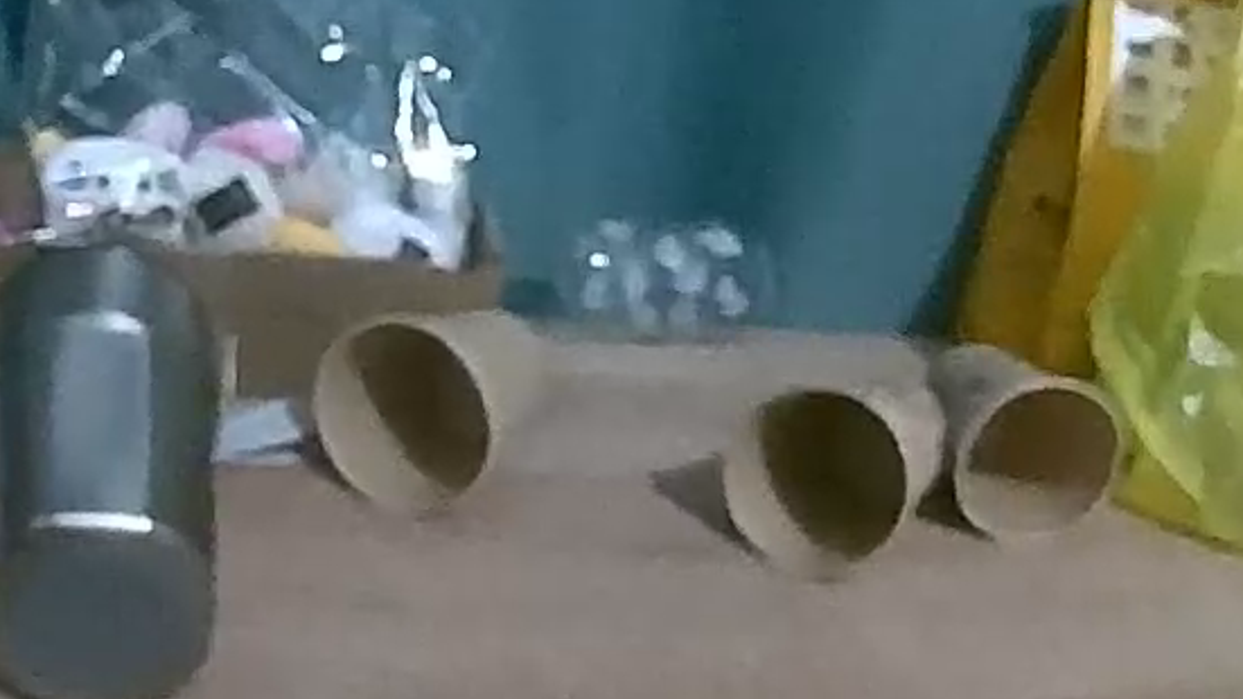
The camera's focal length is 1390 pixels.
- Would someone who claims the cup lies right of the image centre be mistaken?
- Yes.
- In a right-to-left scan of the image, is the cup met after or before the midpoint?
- After.
